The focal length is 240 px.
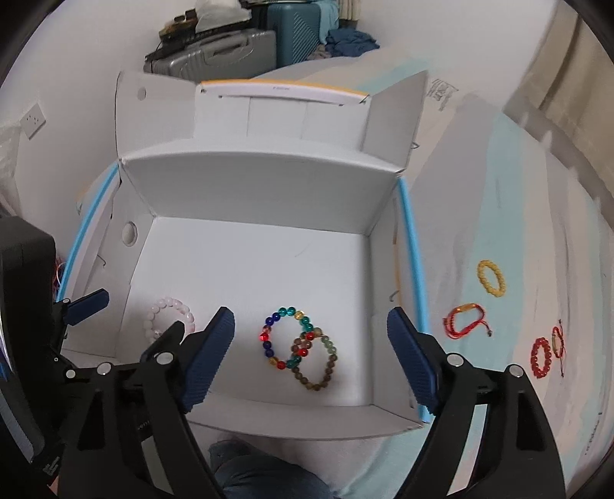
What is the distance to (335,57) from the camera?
758 mm

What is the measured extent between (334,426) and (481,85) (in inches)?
49.87

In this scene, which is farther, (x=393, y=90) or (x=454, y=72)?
(x=454, y=72)

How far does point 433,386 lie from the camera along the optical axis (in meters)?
0.063

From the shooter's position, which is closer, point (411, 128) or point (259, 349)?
point (411, 128)

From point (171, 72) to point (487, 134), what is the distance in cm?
100.9

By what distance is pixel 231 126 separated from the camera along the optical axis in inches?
15.59

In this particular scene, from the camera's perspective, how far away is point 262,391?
8.67 inches

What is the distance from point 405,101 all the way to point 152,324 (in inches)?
16.10

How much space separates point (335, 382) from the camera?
0.231 m

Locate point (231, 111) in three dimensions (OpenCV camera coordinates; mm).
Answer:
(-157, -266, 380)

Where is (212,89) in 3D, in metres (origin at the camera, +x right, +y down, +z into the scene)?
(-0.197, -0.313, 0.352)

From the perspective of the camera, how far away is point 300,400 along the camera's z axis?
21.9 cm

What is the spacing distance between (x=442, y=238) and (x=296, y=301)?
250mm

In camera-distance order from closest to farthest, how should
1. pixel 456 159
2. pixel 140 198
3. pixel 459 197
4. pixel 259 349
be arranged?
pixel 259 349 < pixel 140 198 < pixel 459 197 < pixel 456 159

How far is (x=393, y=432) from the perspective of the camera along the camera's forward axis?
0.115 meters

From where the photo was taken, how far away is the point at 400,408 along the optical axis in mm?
155

